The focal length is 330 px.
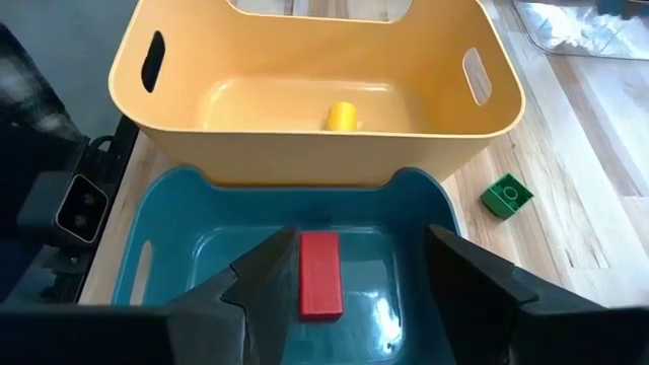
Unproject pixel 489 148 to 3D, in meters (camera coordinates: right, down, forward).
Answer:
(0.175, -0.038, 0.357)

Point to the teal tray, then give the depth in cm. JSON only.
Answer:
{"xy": [166, 243], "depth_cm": 22.5}

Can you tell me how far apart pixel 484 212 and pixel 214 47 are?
309 mm

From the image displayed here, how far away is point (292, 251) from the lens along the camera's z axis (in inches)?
3.67

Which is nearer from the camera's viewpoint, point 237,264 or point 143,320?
point 143,320

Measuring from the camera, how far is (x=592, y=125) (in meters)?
0.390

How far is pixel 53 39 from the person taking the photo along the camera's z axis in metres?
0.380

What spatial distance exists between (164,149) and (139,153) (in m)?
0.126

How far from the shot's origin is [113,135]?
310 millimetres

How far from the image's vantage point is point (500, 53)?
252mm

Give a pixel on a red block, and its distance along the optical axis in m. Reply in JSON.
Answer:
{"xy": [319, 274], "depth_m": 0.239}

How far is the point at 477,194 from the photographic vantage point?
1.067ft

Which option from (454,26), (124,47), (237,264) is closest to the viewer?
(237,264)

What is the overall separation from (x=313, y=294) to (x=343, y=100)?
217mm

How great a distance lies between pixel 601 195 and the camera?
13.33 inches

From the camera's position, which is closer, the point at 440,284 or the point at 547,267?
the point at 440,284

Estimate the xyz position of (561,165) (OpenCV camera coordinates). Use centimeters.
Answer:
(25.3, -1.9, 35.4)

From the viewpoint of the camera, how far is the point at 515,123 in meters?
0.213

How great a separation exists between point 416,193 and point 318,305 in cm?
10.8
